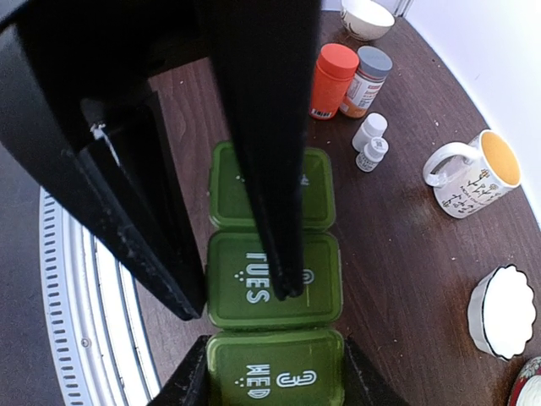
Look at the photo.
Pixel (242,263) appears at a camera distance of 3 in.
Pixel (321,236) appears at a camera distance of 3 in.
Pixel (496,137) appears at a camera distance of 12 in.
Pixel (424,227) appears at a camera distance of 15 in.
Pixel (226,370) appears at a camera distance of 3 in.
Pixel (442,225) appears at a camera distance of 15 in.
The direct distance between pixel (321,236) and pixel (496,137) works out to 15 in.
